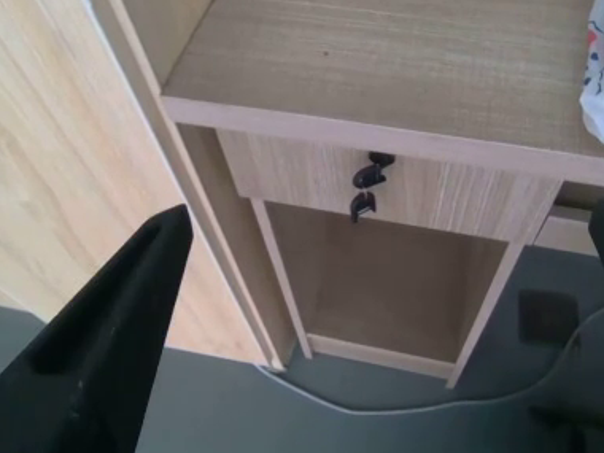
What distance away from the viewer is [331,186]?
1.590ft

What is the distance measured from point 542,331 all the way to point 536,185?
69.2 centimetres

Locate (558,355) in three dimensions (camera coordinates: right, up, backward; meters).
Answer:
(0.500, -0.252, -0.977)

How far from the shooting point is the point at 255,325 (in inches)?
31.83

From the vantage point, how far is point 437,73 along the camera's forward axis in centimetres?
40.5

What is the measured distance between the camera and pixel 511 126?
1.212ft

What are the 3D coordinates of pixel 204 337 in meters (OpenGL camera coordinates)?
(-0.165, -0.190, -0.897)

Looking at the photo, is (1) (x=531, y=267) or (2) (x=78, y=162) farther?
(1) (x=531, y=267)

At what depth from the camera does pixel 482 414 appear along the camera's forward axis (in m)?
0.94

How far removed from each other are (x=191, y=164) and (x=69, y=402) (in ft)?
1.41

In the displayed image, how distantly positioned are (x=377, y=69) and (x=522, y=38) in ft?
0.41

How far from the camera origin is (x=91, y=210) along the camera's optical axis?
58.6 centimetres

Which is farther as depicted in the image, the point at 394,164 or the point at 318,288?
the point at 318,288

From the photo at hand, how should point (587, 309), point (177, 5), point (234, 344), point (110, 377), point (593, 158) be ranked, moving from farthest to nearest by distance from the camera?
point (587, 309), point (234, 344), point (177, 5), point (593, 158), point (110, 377)

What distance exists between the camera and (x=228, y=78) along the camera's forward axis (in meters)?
0.42

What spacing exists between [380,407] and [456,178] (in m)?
0.66

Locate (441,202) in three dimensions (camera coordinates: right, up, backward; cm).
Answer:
(12.5, 2.1, -46.2)

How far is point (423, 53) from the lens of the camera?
418mm

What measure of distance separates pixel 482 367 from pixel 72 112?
2.768ft

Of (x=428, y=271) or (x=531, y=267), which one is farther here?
(x=531, y=267)

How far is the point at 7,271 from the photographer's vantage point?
841 mm

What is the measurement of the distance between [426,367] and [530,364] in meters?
0.22

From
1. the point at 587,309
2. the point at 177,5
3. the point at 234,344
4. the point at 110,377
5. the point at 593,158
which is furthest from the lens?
the point at 587,309
